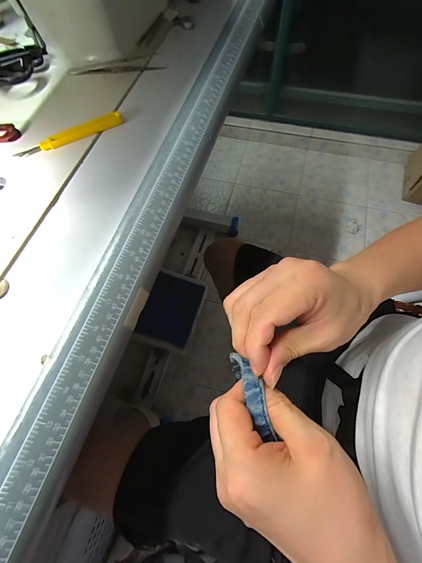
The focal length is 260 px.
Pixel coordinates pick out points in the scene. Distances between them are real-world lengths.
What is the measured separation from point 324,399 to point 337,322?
7.36 inches

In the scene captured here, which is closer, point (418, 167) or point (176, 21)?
point (176, 21)

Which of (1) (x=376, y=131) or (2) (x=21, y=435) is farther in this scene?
(1) (x=376, y=131)

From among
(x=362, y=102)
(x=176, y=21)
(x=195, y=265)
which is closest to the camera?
(x=176, y=21)

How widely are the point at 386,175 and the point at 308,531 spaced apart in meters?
1.53

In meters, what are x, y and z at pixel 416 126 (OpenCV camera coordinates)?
(0.936, -0.705, 1.172)

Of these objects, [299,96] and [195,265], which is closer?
[195,265]

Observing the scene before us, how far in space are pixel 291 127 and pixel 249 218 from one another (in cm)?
54.1

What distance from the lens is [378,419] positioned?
9.13 inches

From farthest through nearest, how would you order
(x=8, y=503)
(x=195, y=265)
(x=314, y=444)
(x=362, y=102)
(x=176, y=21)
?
(x=362, y=102) → (x=195, y=265) → (x=176, y=21) → (x=8, y=503) → (x=314, y=444)

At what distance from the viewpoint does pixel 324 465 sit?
14.2cm

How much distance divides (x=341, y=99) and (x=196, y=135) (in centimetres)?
124.6

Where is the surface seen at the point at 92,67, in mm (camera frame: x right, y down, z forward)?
(-161, -290, 348)

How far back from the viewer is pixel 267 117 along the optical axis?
1.32 metres

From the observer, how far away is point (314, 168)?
1.30 meters

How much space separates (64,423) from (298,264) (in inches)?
8.47

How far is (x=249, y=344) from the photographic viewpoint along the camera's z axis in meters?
0.18

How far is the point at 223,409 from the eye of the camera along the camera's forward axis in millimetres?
174

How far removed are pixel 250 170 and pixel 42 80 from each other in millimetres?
1053

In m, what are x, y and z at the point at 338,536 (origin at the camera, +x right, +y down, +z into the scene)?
(0.064, 0.128, 0.129)

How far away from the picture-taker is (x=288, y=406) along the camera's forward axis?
0.17 meters

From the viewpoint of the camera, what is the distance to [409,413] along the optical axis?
0.21 m

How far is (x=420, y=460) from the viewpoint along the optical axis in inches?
7.66
